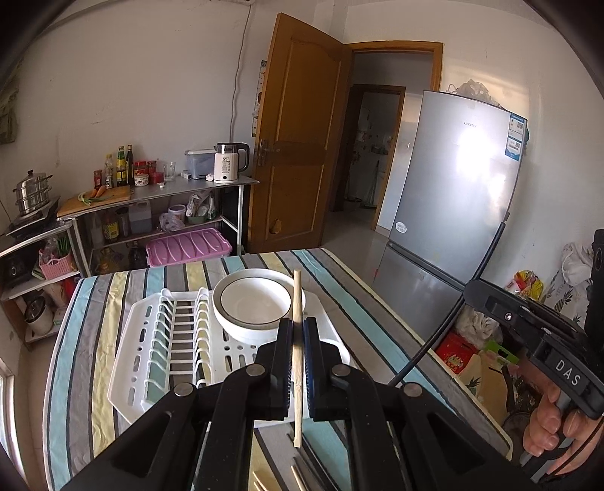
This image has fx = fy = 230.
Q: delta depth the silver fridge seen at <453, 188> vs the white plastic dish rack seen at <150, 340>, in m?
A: 0.43
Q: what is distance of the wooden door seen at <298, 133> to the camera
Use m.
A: 1.47
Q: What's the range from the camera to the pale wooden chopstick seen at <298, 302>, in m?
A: 0.14
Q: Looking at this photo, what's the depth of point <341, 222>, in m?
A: 3.10
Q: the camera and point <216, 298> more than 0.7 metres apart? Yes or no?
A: No
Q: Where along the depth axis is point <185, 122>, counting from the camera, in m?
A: 1.23
